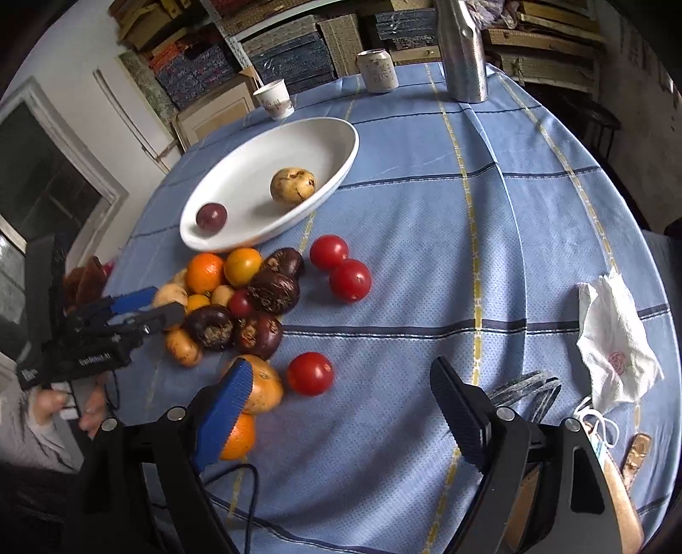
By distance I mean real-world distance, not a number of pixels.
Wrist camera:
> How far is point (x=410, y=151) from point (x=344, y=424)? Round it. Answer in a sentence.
The segment joining point (x=410, y=151) and point (x=344, y=424) has a length of 0.29 m.
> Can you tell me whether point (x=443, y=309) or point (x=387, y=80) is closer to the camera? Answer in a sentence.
Weighing point (x=443, y=309) against point (x=387, y=80) for camera distance, the nearer is point (x=443, y=309).
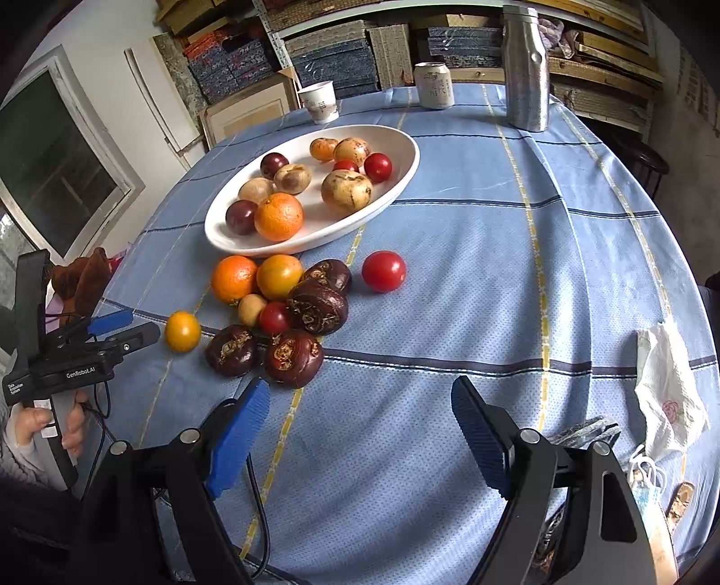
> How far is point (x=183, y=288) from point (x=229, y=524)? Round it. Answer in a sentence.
The segment joining point (x=183, y=288) and point (x=229, y=524) has a length of 0.26 m.
